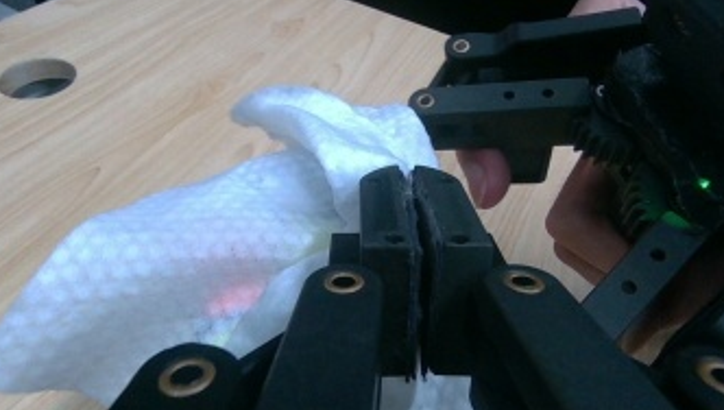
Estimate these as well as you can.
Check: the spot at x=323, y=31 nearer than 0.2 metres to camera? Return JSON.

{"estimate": false}

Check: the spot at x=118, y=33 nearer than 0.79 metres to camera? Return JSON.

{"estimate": true}

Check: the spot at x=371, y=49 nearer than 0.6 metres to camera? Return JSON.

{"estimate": true}

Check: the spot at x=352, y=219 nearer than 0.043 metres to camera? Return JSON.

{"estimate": false}

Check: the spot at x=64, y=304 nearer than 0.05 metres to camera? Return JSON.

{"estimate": false}

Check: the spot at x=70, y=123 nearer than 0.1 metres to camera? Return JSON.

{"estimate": false}

